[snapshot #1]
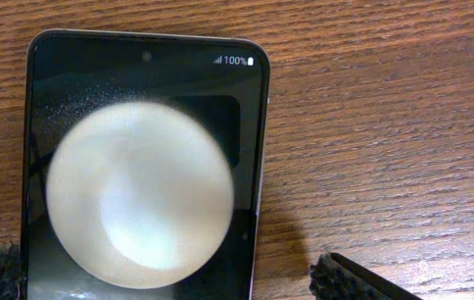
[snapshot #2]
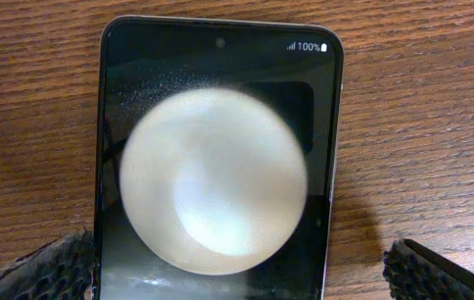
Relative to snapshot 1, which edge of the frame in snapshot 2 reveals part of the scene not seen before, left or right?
left
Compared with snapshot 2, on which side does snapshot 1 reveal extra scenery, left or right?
right
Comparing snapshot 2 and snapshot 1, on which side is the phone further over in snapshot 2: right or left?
right
